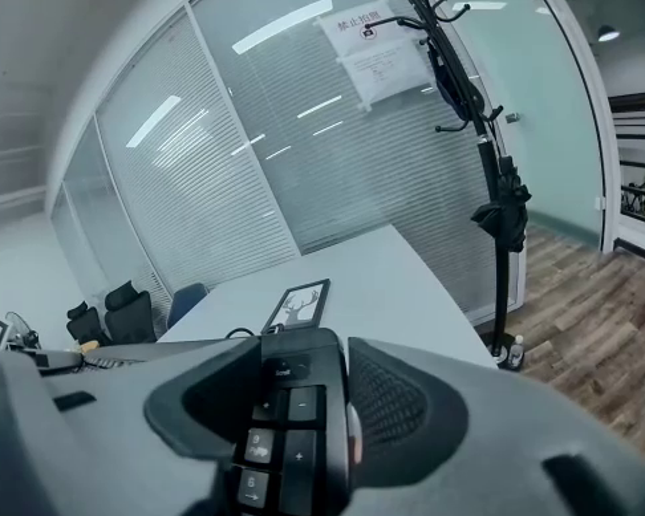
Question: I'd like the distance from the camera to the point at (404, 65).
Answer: 21.8 inches

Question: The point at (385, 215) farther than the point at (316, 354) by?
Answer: 28.2 inches

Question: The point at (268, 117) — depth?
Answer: 27.8 inches

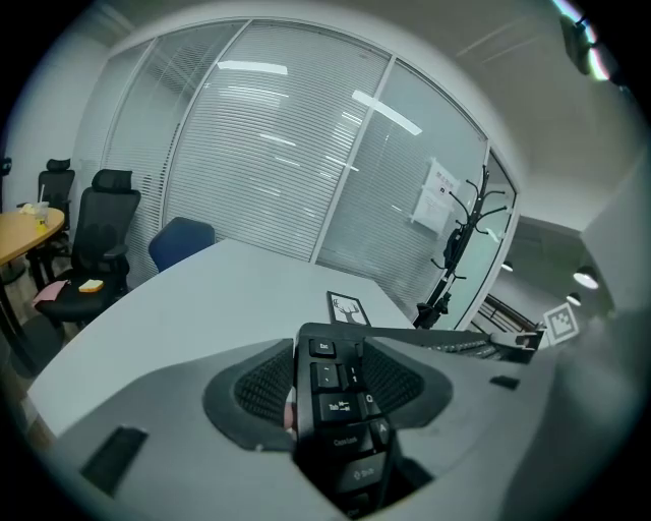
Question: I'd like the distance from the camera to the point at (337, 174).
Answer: 30.7 inches

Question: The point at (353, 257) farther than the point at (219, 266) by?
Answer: 18.5 inches

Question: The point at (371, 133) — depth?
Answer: 28.4 inches

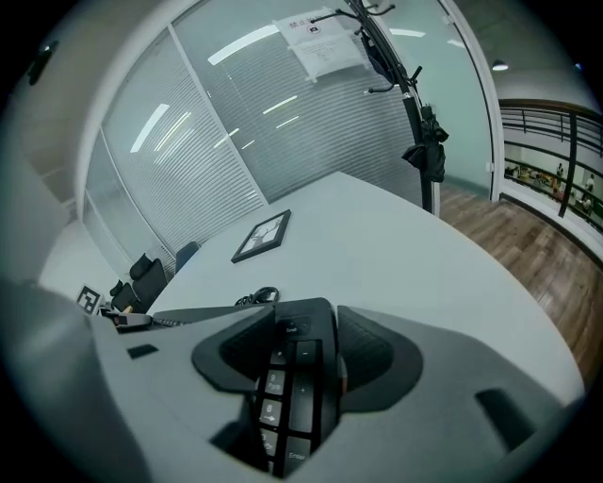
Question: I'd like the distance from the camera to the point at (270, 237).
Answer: 13.7 inches

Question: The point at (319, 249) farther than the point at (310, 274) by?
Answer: 1.4 inches

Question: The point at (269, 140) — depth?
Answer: 25.2 inches

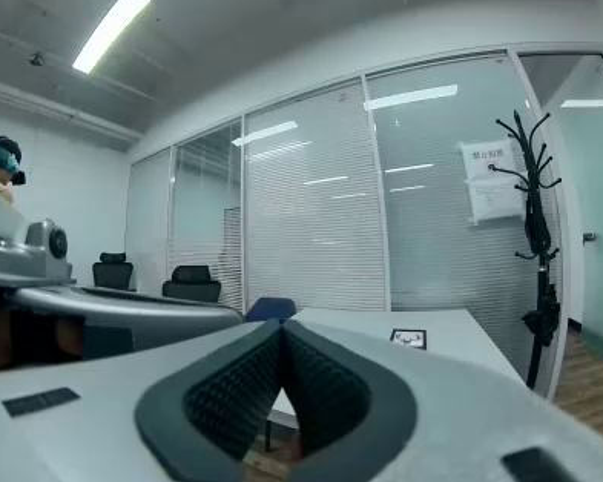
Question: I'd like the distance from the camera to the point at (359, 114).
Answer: 56.8 inches

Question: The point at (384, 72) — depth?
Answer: 53.0 inches

